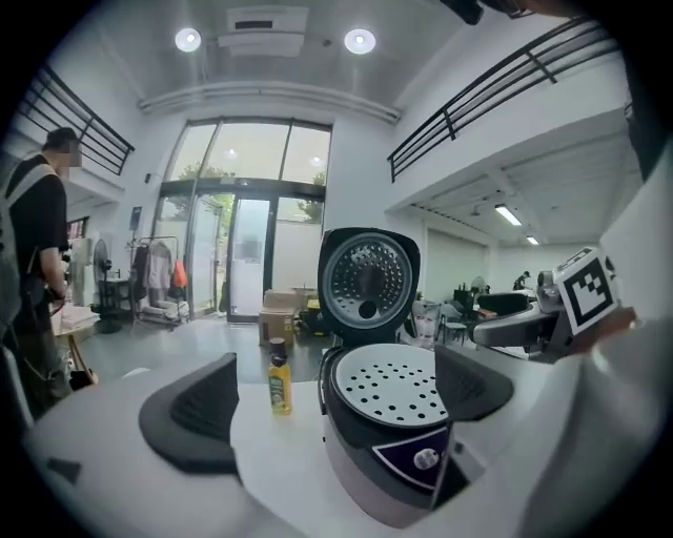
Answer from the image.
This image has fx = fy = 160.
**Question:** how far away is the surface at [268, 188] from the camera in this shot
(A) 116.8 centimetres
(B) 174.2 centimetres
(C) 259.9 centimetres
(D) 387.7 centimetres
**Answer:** (C) 259.9 centimetres

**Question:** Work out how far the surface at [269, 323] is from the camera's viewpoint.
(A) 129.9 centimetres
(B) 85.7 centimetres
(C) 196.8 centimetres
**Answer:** (C) 196.8 centimetres

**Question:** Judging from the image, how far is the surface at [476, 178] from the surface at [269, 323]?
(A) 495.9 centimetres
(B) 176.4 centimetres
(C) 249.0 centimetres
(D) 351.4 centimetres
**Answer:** (D) 351.4 centimetres

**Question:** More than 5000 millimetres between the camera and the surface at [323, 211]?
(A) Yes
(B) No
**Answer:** (B) No

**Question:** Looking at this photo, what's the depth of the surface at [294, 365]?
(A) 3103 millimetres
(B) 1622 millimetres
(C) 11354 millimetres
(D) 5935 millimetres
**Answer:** (B) 1622 millimetres

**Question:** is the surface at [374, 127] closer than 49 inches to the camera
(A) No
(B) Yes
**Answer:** (A) No

